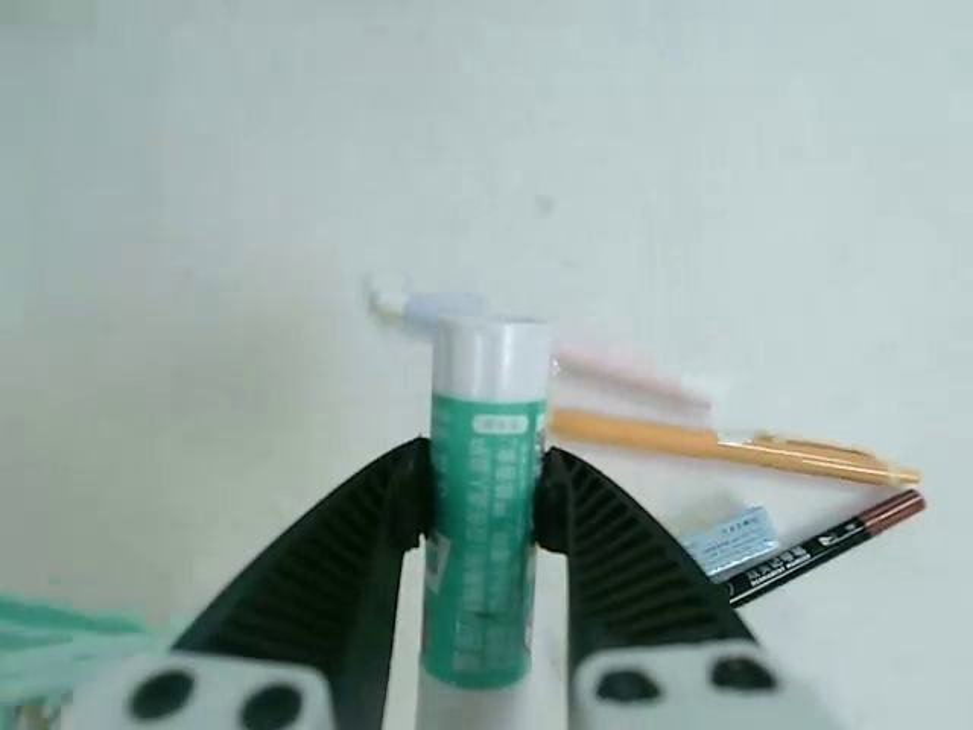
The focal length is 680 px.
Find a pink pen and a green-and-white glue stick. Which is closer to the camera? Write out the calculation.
Pink pen: at (631, 373), depth ~ 28.0 cm
Green-and-white glue stick: at (487, 504), depth ~ 12.8 cm
Depths: 12.8 < 28.0
Answer: green-and-white glue stick
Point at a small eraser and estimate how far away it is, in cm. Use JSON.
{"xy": [730, 539], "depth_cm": 26.1}
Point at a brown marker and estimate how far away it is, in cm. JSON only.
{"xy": [821, 545], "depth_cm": 25.9}
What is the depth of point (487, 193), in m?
0.299
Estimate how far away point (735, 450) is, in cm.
27.1
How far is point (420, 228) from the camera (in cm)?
29.6
